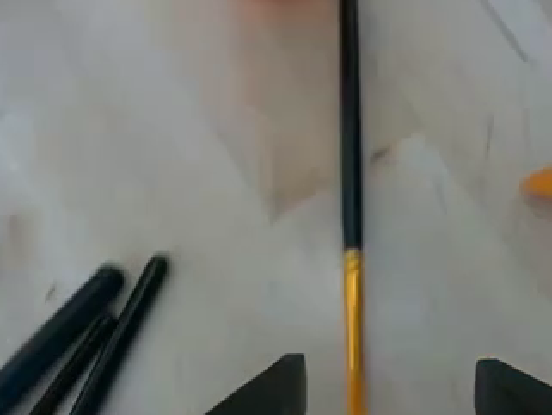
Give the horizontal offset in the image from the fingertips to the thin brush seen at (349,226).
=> Left by 8 mm
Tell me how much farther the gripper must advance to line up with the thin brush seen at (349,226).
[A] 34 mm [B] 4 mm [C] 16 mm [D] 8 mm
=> A
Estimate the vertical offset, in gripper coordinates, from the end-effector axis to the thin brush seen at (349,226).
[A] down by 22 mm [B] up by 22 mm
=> B
